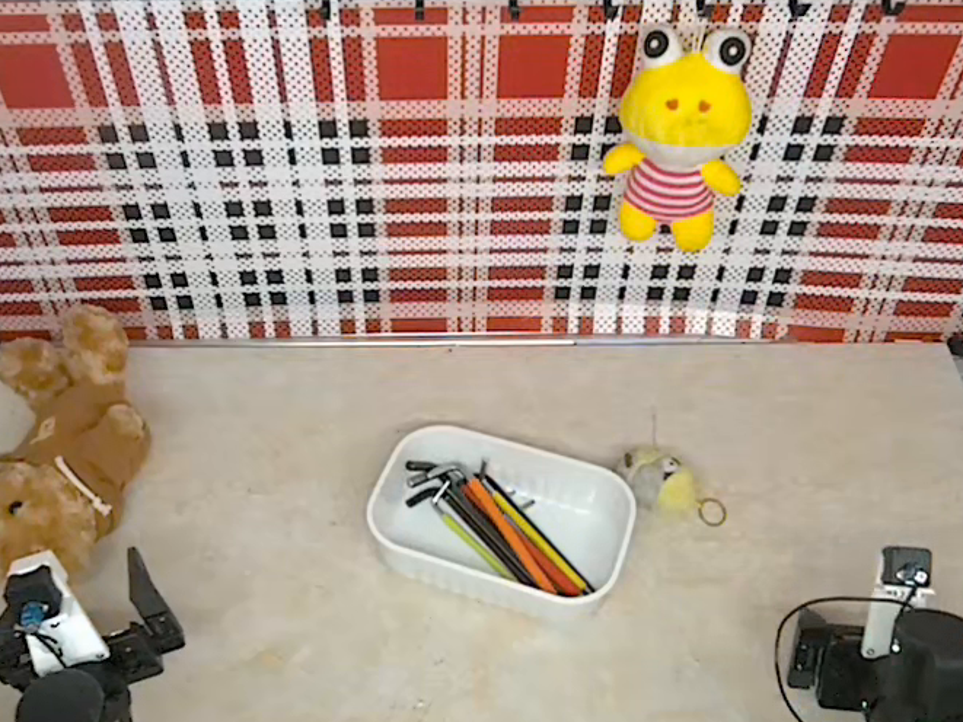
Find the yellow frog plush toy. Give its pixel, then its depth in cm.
(684, 105), 93.0 cm
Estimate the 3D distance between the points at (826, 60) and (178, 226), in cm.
68.4
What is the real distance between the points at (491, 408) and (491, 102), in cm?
32.6
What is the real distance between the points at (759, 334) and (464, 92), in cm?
48.1
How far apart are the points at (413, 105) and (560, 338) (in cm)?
36.7
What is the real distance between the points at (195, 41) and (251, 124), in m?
0.100
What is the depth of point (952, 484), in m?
1.113
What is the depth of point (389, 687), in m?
0.968
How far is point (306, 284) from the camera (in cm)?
125.0
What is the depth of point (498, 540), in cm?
105.1
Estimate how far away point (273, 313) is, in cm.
128.1
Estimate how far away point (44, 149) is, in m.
1.085
